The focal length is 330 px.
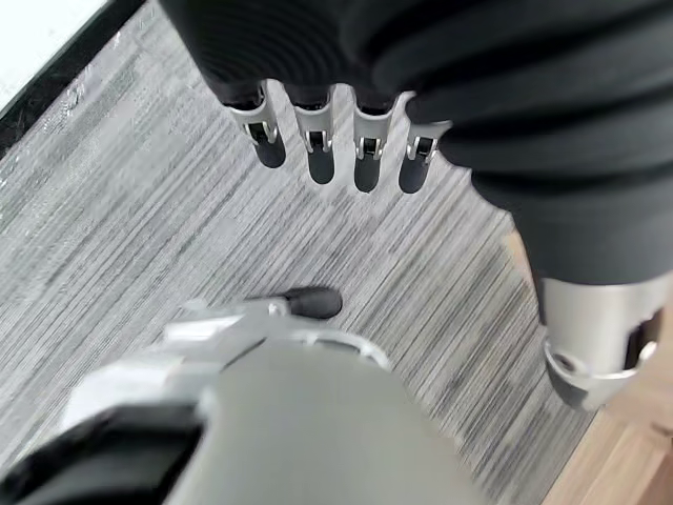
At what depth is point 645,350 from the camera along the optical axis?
0.09 meters

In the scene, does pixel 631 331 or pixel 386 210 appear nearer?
pixel 631 331

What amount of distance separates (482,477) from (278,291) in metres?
0.51

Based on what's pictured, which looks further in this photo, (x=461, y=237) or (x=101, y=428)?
(x=461, y=237)

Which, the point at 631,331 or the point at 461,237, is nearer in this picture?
the point at 631,331

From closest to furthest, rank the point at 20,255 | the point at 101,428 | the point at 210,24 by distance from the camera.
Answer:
the point at 210,24, the point at 101,428, the point at 20,255

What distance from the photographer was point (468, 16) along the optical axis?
0.04 m

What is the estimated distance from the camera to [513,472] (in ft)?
2.07

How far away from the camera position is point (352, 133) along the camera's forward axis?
2.105 feet

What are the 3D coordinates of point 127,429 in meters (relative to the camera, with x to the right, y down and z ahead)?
(-0.071, 0.052, 0.110)

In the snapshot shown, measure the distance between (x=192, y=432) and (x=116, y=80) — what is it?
72.8 cm

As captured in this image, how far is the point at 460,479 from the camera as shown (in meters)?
0.14

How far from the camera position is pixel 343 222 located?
627mm

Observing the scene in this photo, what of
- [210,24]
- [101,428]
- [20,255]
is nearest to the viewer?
[210,24]

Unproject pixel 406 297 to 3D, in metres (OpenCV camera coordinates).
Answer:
(0.118, 0.049, 0.629)

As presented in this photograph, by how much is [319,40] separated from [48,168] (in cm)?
74.0

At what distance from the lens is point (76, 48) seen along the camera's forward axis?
586mm

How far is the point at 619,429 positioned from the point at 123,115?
1071 mm

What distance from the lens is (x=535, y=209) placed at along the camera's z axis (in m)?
0.06

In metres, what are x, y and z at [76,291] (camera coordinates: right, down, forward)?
(-0.459, 0.035, 0.571)

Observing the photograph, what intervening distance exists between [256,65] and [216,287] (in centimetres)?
56.7

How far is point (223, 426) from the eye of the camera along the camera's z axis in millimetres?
113

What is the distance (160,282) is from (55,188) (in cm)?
24.2
